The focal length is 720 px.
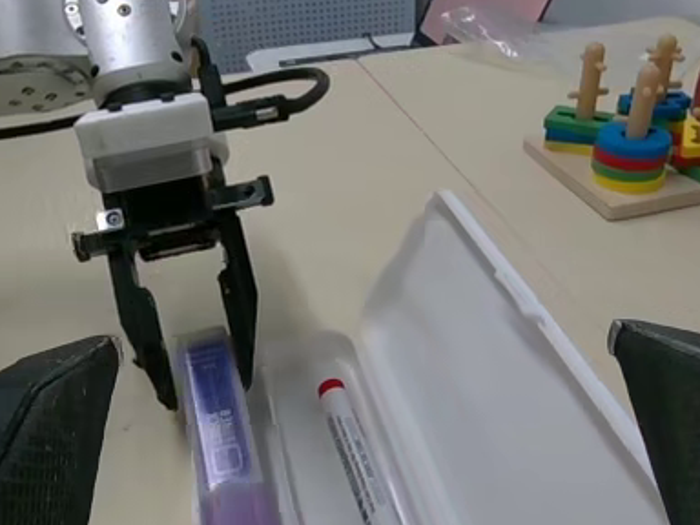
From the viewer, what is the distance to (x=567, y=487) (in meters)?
0.230

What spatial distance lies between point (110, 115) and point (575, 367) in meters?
0.189

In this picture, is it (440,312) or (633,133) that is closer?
(440,312)

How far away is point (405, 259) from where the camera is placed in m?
0.355

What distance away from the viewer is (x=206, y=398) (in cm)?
32.6

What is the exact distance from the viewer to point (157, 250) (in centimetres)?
32.2

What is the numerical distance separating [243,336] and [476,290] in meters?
0.110

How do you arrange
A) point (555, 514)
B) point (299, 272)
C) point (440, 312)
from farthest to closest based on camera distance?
point (299, 272), point (440, 312), point (555, 514)

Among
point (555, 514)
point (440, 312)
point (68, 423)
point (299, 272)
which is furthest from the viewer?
point (299, 272)

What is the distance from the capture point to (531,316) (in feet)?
0.829

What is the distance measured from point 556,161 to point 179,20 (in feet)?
1.095

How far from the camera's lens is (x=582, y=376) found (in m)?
0.227

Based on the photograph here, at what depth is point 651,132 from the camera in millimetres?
527

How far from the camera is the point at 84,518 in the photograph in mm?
85

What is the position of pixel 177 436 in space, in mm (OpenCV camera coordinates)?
(-82, 83, 337)

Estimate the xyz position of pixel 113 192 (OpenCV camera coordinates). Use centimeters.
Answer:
(-9.8, -2.9, 29.4)

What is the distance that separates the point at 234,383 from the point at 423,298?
0.097 m

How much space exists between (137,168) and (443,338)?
14.6cm

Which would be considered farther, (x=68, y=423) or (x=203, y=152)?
(x=203, y=152)

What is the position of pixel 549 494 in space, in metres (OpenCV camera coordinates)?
(0.065, 0.076, 0.238)

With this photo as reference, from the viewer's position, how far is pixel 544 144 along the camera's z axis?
58.3 cm

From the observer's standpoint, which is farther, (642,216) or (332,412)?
(642,216)

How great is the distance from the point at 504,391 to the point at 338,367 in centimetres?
12.5
